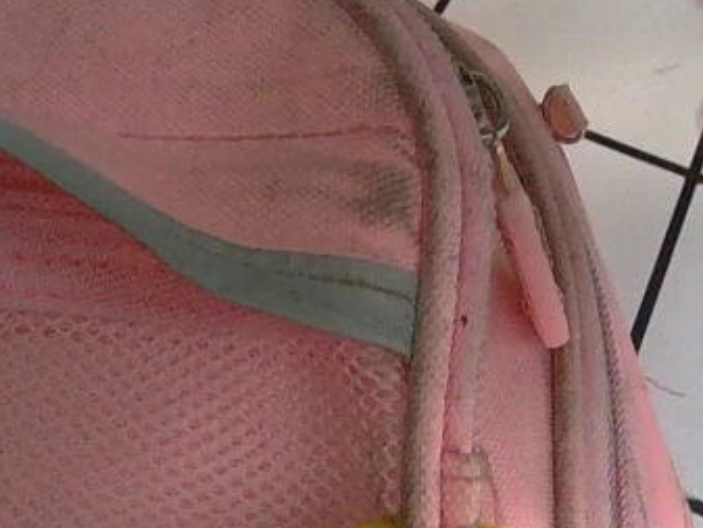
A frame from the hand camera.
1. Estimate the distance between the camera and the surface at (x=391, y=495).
approx. 0.090 metres
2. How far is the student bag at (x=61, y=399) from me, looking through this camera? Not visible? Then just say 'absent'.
approx. 0.104 metres
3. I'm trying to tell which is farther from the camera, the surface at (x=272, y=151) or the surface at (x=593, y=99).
the surface at (x=593, y=99)
